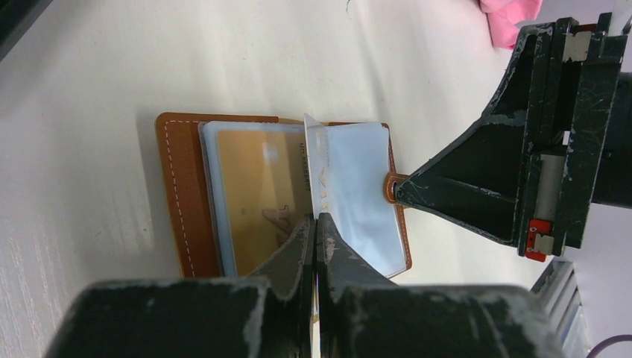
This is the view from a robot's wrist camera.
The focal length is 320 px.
Pixel (382,262) is at a depth of 203 millimetres.
Seen from the camera, pixel (270,224) lies at a depth of 147 millimetres.
The estimated depth of pixel (200,216) from the camera is 132 millimetres.
Measured point to point, pixel (382,262) and pixel (440,243) are 85 millimetres apart.
Straight-line distance, pixel (270,224) to pixel (231,45): 90 millimetres.
In this image, the depth of pixel (231,45) is roughly 158 millimetres.
Checking pixel (191,180) against pixel (27,247), the farther from the camera turns out to be pixel (191,180).
From where the picture was taken, pixel (440,243) is about 265 millimetres away.
